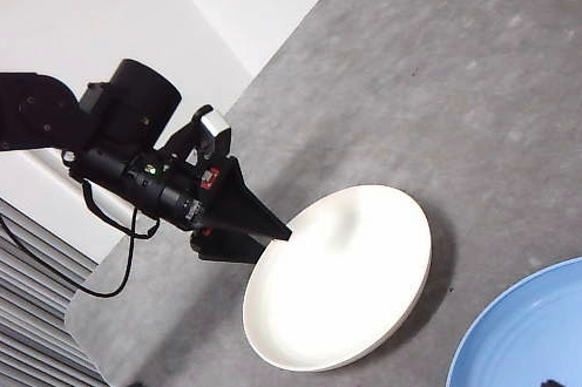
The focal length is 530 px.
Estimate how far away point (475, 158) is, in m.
0.49
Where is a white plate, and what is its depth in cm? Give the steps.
Pixel: (330, 291)
Edges: (262, 356), (415, 203)
Apparent size = sqrt((415 - 262)^2 + (356 - 203)^2) = 216 px
Real size: about 18.9 cm
Distance from the camera = focal length * real size / apparent size = 530 * 18.9 / 216 = 46.4 cm
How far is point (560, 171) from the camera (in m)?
0.43
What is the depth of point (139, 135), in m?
0.42
